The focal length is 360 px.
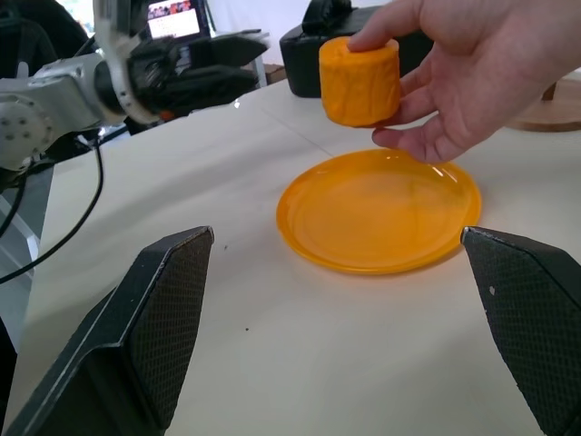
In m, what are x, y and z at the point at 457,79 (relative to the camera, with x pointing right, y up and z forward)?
(0.107, 0.086, 0.221)

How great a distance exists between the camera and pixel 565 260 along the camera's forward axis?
72mm

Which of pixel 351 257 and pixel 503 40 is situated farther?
pixel 351 257

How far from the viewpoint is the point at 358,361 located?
239 mm

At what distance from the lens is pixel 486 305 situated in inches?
3.60

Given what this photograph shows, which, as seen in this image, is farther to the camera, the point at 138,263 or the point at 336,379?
the point at 336,379

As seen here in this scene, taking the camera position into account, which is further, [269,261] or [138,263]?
[269,261]

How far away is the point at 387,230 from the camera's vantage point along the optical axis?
32.6cm

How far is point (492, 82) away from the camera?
192 mm

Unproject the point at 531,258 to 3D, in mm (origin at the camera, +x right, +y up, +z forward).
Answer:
(51, -8, 73)

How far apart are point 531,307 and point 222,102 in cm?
26.8

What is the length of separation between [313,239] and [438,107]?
0.152 m

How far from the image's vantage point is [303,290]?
0.301 metres

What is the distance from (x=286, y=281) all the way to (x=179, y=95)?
0.584 ft

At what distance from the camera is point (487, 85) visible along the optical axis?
0.640 feet

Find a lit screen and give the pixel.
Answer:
(175,17)

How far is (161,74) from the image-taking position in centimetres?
28.3
